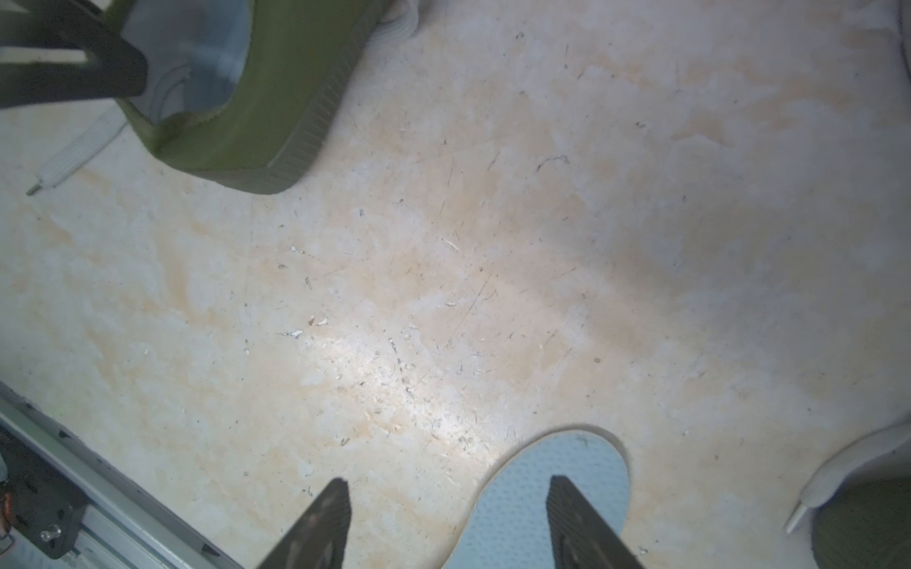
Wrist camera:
| end effector line-up move for the insole at <518, 497> (inches; positive means right and down) | 2, 4 |
| fingertip approach offset of the shoe at <275, 98> (inches) | 4 |
| the shoe at <275, 98> lateral offset from jaws (inches; use signs: + is right) | -3 |
